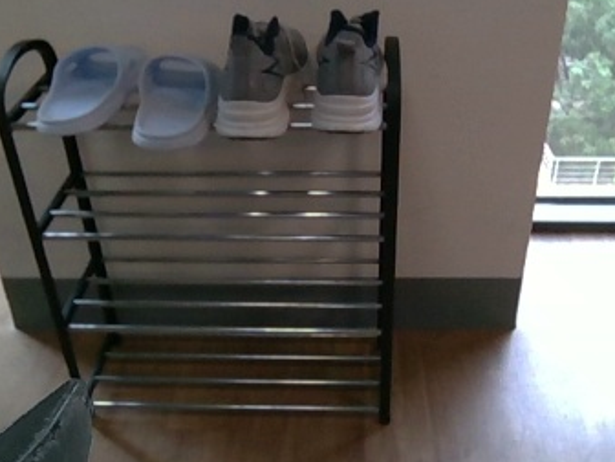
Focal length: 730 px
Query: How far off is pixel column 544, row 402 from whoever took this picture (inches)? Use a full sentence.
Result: The z-distance from the camera to pixel column 544, row 402 is 44.5 in.
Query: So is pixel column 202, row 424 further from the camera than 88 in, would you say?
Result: no
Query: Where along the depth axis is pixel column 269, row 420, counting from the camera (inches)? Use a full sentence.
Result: The picture puts pixel column 269, row 420 at a depth of 43.7 in.
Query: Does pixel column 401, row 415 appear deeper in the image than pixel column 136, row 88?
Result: yes
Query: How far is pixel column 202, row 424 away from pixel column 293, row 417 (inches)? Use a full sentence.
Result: The vector from pixel column 202, row 424 to pixel column 293, row 417 has a length of 5.5 in.
